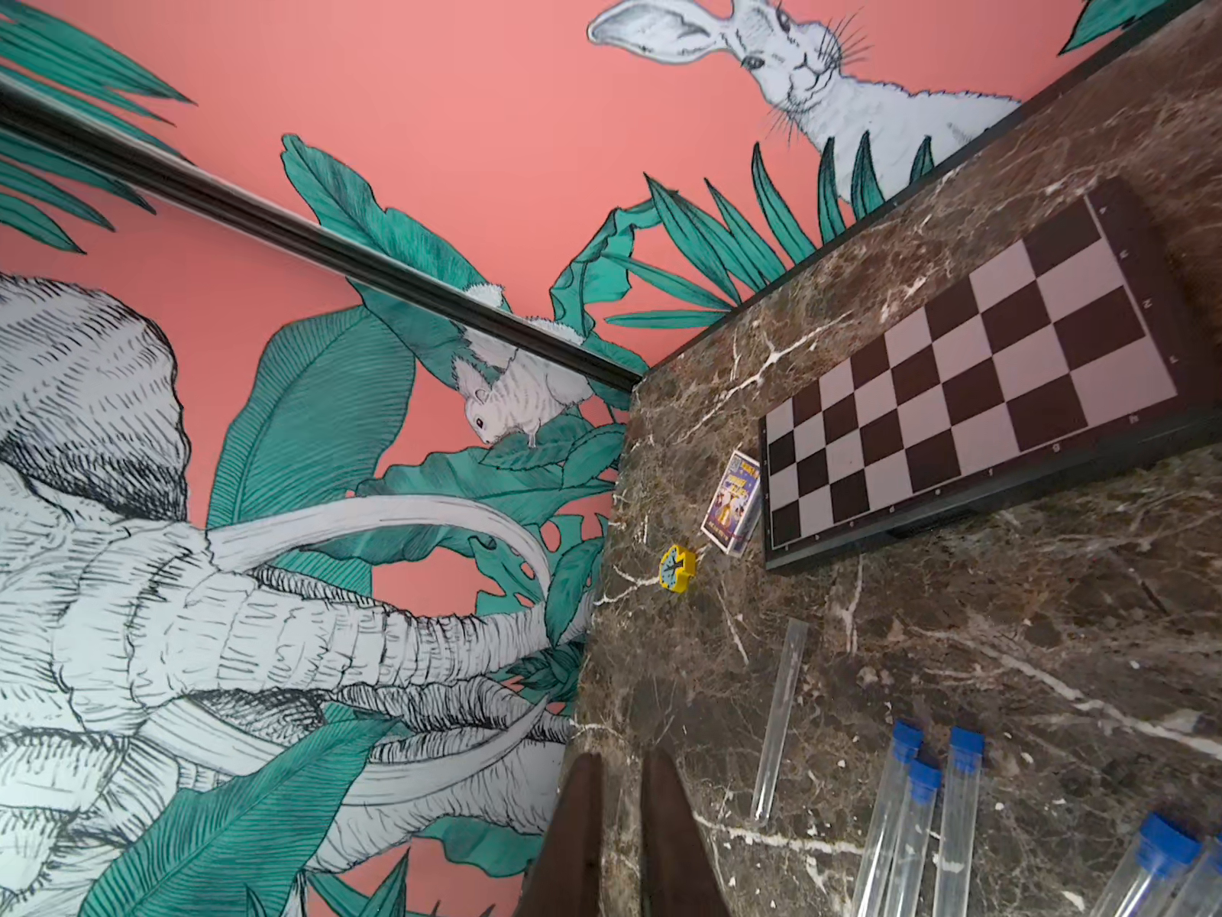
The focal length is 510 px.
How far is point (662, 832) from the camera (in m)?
0.07
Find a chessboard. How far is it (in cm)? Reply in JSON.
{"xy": [1046, 380], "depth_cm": 27.9}
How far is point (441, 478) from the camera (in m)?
0.77
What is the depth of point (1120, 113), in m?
0.31
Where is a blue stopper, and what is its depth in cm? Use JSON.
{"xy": [1168, 851], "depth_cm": 20.9}
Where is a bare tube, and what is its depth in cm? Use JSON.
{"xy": [796, 632], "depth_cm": 41.7}
